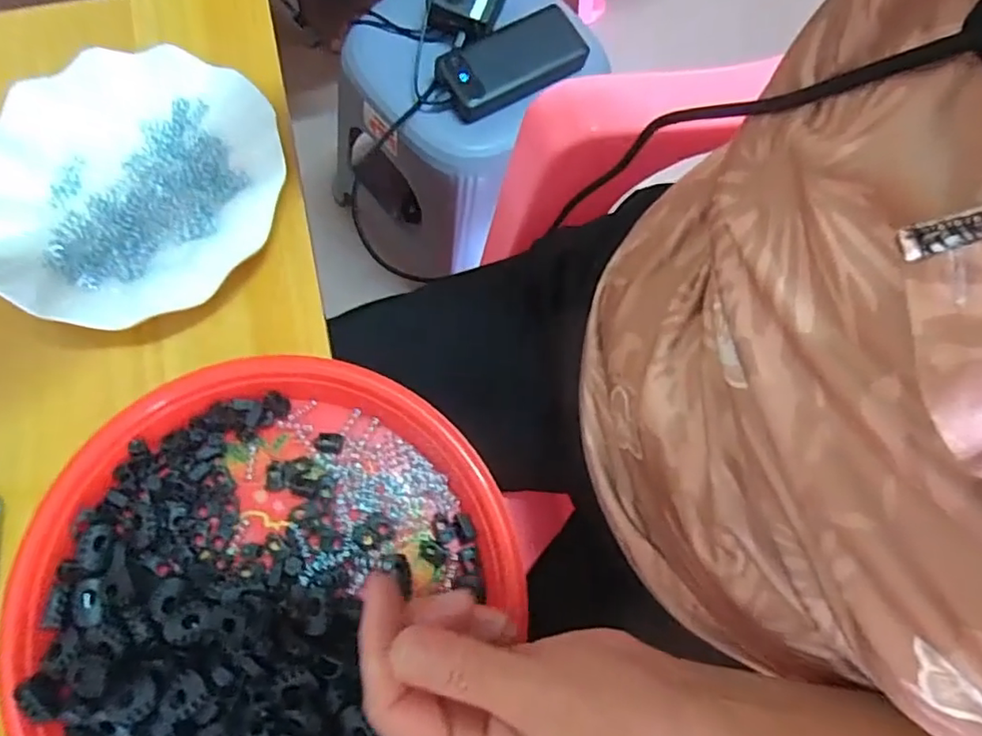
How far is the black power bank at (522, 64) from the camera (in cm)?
63.3
